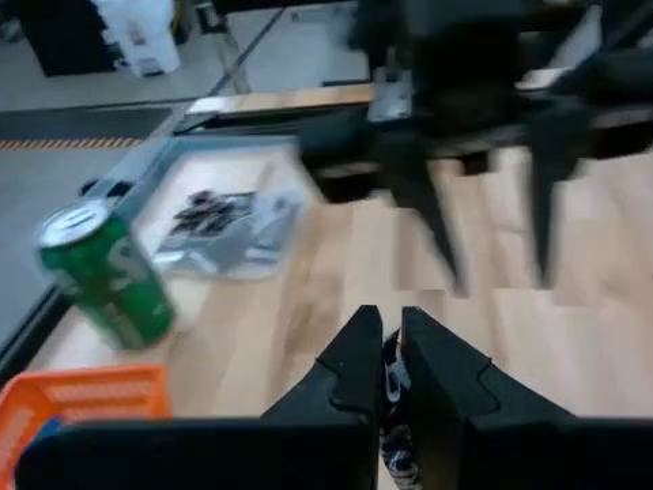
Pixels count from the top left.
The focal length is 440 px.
Compared with the spot at pixel <7, 315>, is the spot at pixel <136, 305> closer to the camera?
(A) Yes (B) No

(A) Yes

So how far away from us is the spot at pixel <544, 245> in this picture?
(A) 4.8 cm (B) 9.5 cm (C) 18.8 cm

(C) 18.8 cm

Which of the spot at pixel <48, 458> and the spot at pixel <46, 49> is at the front, depth-wise?
(A) the spot at pixel <46, 49> (B) the spot at pixel <48, 458>

(B) the spot at pixel <48, 458>

